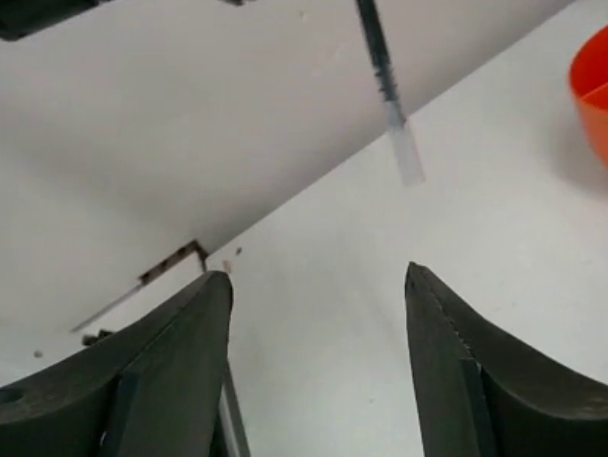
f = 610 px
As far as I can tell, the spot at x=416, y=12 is 72cm from the camera.
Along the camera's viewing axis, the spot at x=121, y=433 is 8cm out.
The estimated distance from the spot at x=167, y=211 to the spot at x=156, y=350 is 70cm.
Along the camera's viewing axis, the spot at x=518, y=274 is 50cm out.
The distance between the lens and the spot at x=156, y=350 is 9cm.
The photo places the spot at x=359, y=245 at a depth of 63cm.
